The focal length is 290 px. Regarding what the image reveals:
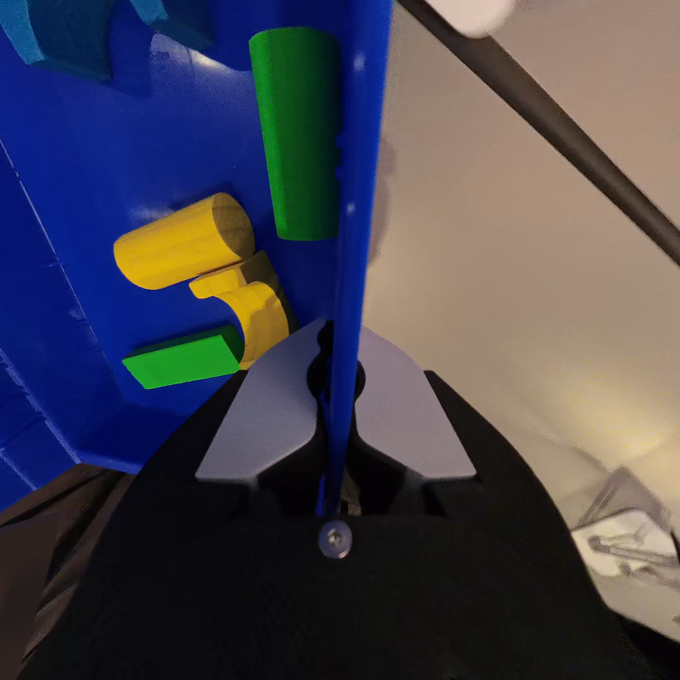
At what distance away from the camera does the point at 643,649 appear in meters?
1.206

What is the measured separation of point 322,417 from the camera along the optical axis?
78 mm

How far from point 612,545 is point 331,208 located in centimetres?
87.9

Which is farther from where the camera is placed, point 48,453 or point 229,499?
point 48,453

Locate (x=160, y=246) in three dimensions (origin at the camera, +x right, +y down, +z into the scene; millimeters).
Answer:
(-81, -42, 128)

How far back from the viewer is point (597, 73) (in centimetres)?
24.6

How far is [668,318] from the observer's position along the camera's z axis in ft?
1.143

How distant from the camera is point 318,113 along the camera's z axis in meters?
0.096

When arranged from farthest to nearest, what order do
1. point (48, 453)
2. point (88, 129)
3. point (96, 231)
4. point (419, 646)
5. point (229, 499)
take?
point (48, 453) → point (96, 231) → point (88, 129) → point (229, 499) → point (419, 646)

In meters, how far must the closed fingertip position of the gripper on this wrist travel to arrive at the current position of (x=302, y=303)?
0.029

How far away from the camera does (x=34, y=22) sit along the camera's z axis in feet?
0.311

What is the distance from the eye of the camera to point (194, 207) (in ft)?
0.406

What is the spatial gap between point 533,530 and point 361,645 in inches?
1.50

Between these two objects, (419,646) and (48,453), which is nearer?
(419,646)

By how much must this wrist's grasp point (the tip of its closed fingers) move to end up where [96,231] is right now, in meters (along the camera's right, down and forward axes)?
(-0.136, -0.055, 0.016)

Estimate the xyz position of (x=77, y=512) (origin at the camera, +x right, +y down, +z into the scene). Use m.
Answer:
(-0.380, 0.250, 0.413)

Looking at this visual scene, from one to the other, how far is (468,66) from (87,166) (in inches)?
11.86

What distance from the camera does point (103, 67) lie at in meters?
0.118

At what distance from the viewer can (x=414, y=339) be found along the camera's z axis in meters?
0.380

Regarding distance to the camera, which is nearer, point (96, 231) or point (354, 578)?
point (354, 578)

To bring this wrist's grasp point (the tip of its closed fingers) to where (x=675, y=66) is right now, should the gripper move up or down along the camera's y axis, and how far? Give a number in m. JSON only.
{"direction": "up", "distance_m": 0.225}

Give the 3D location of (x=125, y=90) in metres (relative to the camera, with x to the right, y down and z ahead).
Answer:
(-0.094, -0.109, 0.125)

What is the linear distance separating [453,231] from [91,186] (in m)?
0.305

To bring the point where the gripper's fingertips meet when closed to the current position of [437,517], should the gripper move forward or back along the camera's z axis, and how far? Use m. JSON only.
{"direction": "back", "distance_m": 0.087}

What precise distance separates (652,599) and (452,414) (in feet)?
3.952

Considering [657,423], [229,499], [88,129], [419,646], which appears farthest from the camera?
[657,423]

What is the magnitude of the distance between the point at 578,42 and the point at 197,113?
321 mm
